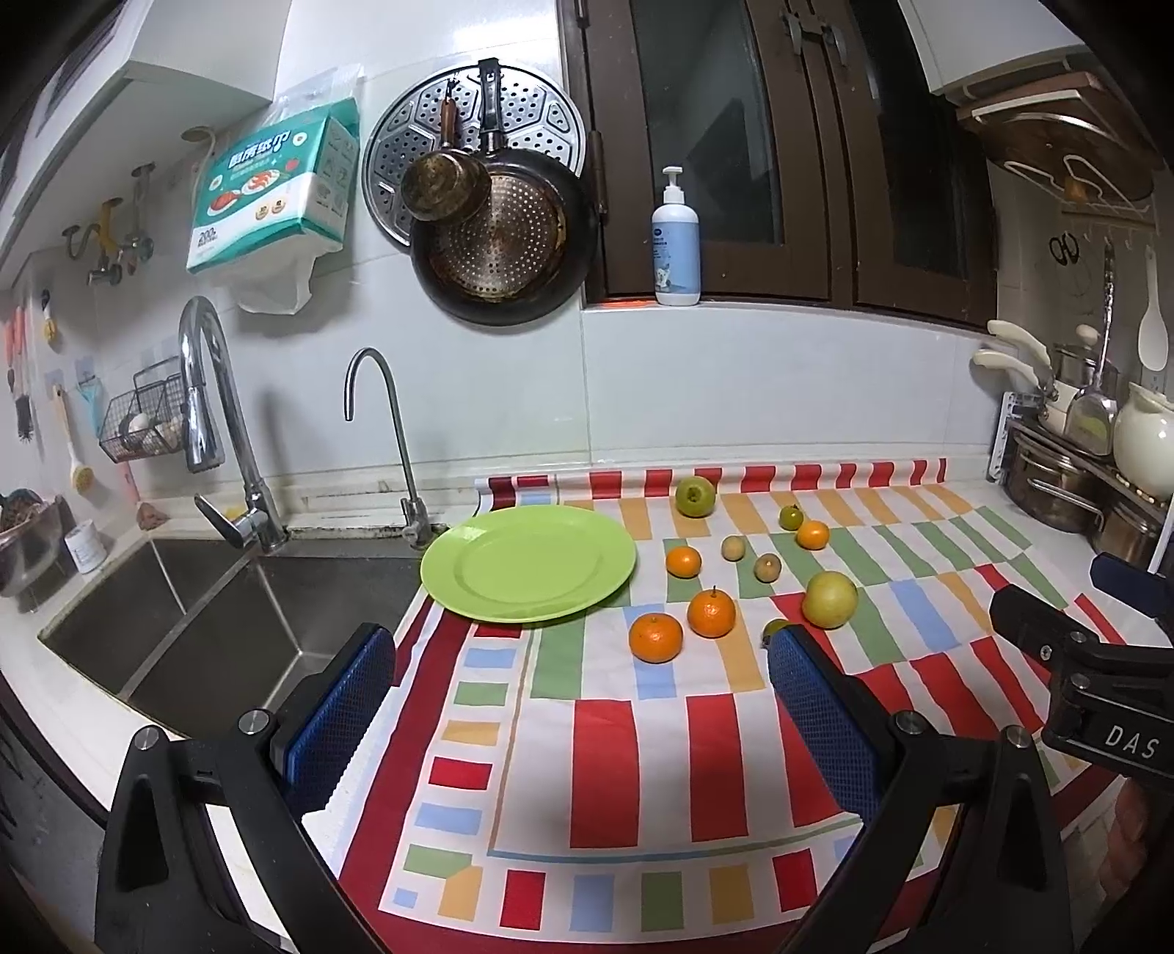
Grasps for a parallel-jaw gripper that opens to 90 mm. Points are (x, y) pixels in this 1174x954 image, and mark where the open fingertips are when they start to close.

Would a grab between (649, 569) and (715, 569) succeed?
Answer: Yes

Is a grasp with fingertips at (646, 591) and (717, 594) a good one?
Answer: No

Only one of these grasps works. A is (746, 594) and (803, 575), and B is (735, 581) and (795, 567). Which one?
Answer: B

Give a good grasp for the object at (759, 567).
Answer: [[752, 560], [781, 588]]

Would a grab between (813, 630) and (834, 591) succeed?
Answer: Yes

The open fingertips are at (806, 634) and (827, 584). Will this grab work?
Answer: Yes

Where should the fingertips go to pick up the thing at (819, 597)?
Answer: [[784, 595], [871, 626]]

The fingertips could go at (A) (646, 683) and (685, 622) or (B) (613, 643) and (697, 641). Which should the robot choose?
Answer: B

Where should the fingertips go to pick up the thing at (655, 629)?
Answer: [[606, 643], [705, 652]]

